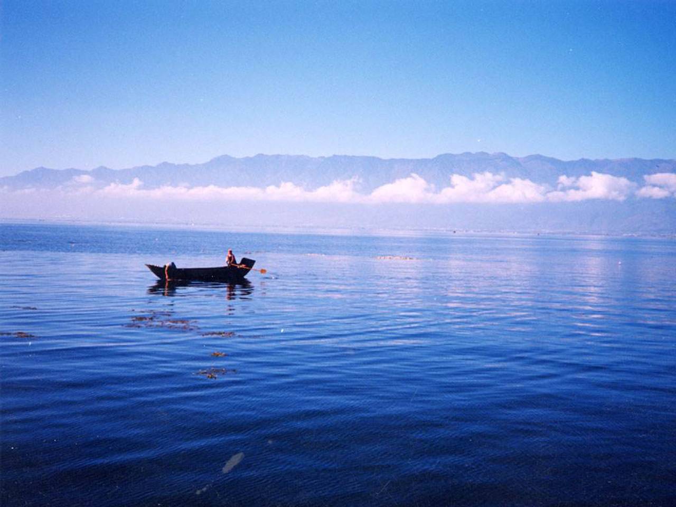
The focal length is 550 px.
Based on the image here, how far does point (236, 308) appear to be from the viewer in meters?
31.0

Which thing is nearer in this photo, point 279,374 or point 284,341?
point 279,374

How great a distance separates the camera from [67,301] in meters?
30.7

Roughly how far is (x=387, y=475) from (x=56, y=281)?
126ft

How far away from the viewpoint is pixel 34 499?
29.0 feet

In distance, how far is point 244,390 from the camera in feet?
48.5

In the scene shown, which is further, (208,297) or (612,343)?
(208,297)

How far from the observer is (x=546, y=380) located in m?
16.8

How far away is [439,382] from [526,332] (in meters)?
10.7

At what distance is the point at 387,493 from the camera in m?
9.45

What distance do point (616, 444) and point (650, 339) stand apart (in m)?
14.6

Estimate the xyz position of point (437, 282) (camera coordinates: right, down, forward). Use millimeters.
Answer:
(9202, 2661, 50906)

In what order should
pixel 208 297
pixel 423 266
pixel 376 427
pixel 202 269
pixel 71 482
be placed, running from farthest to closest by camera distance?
pixel 423 266
pixel 202 269
pixel 208 297
pixel 376 427
pixel 71 482

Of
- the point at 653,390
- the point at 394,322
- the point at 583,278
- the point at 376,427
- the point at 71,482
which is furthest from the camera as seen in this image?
the point at 583,278

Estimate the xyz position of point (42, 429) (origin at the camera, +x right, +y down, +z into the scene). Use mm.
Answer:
(-6212, 3703, 11578)

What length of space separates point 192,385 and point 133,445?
13.8ft

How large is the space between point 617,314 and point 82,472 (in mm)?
30590

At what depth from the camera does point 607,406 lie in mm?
14281

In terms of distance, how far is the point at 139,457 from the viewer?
34.1ft

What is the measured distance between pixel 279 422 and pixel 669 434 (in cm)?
877

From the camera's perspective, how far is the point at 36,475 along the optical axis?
962 centimetres

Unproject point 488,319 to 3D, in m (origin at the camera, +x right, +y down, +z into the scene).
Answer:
(7.95, 3.49, 29.03)

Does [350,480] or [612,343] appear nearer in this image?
[350,480]
